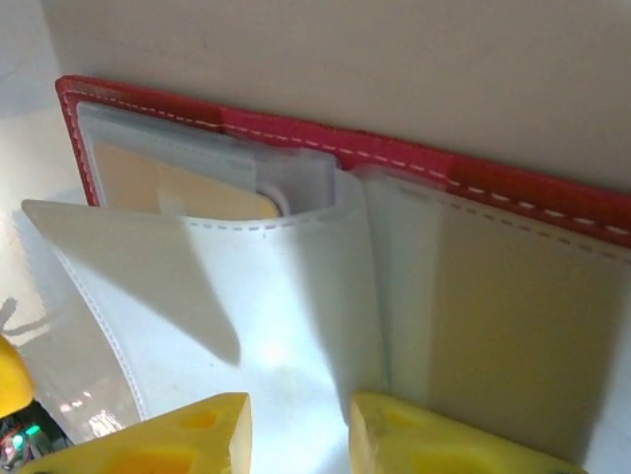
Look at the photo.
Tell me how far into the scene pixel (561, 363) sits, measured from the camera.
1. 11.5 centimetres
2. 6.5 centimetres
2.
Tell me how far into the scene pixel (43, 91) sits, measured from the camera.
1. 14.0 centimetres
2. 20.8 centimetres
1.
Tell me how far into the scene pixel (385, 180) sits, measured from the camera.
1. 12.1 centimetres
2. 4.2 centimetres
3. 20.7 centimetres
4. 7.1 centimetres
4.
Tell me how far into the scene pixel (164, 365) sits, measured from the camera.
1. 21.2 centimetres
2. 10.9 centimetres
2.
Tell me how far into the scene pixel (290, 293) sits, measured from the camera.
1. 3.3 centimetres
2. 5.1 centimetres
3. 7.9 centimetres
3.
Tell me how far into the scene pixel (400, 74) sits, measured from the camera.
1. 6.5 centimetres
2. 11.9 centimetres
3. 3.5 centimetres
1.
